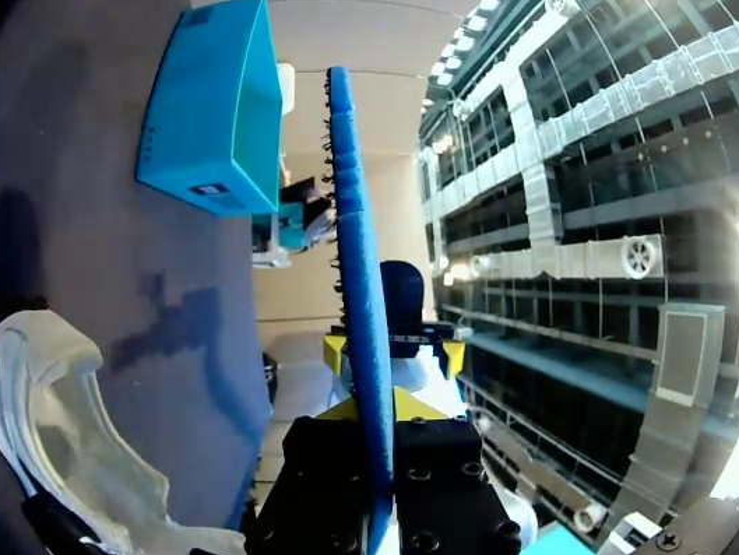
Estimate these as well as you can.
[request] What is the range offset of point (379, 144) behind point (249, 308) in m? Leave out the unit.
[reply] 1.75
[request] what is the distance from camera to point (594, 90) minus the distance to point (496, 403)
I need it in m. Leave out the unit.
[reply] -2.94
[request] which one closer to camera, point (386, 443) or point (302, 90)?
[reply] point (386, 443)
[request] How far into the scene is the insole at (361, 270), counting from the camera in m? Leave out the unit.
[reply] 0.07
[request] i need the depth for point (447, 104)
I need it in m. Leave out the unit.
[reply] 6.60
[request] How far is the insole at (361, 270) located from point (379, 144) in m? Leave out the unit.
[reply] 2.83
